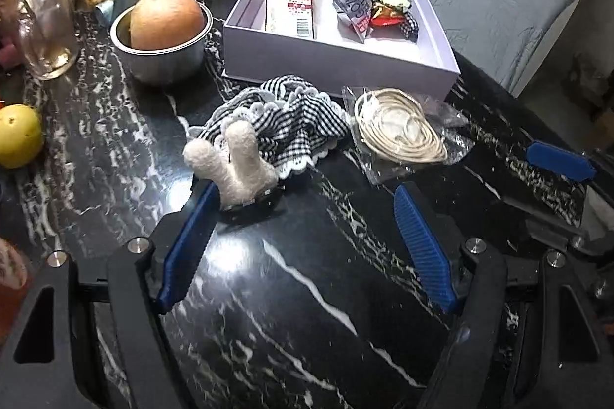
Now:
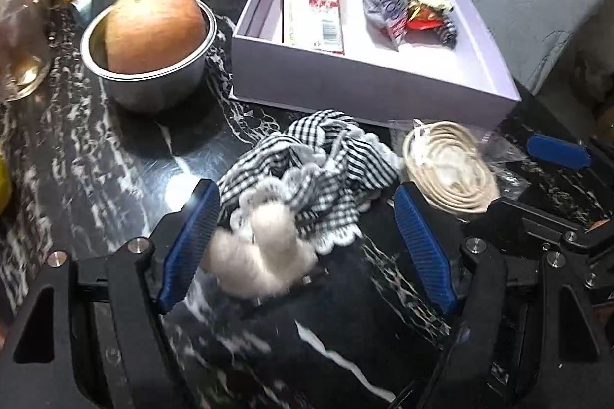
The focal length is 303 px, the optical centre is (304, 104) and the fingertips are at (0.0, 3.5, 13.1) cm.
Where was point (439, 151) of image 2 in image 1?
[385, 112]
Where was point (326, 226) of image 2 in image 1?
[286, 156]
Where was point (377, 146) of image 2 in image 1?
[330, 103]
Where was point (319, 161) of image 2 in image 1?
[279, 104]
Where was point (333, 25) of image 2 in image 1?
[306, 22]
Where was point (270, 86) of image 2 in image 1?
[254, 66]
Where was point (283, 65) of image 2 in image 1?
[264, 49]
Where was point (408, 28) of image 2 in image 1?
[372, 25]
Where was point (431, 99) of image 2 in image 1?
[379, 72]
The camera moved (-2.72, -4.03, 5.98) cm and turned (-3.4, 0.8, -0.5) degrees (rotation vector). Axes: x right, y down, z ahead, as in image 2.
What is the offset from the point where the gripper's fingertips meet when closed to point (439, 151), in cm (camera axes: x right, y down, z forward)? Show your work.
Match in image 1: (385, 112)
Lens distortion: too large to triangulate
Estimated depth ≈ 19.0 cm
Right of the camera ≈ 9.2 cm
Down from the camera ≈ 3.2 cm
Offset = (right, down, depth) - fingertips = (9.2, 3.2, 19.0) - (0.0, 3.5, 13.1) = (9.2, -0.3, 5.9) cm
Between the fingers? no
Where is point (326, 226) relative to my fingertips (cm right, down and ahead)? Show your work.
Match in image 1: (286, 156)
Lens distortion: too large to triangulate
Estimated depth ≈ 14.8 cm
Right of the camera ≈ 1.2 cm
Down from the camera ≈ 6.3 cm
Offset = (right, down, depth) - fingertips = (1.2, 6.3, 14.8) - (0.0, 3.5, 13.1) = (1.2, 2.8, 1.7) cm
Between the fingers? no
